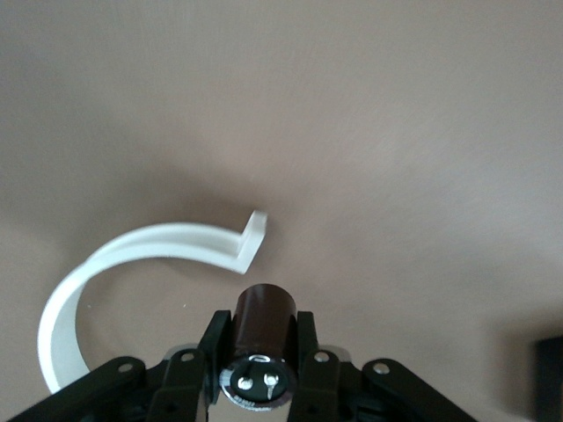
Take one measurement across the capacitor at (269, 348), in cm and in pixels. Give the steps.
True span ≈ 2.6 cm
Opposite edges: (231, 340), (296, 355)
Apparent span = √((296 - 231)² + (355 - 340)²) = 67 px
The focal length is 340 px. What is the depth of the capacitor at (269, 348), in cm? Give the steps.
Depth = focal length × true span / apparent span = 340 × 2.6 / 67 = 13.2 cm
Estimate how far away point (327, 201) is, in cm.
18.6
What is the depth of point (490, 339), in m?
0.222
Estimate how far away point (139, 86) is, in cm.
16.4
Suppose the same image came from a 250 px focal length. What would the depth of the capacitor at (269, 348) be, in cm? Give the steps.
Depth = focal length × true span / apparent span = 250 × 2.6 / 67 = 9.7 cm
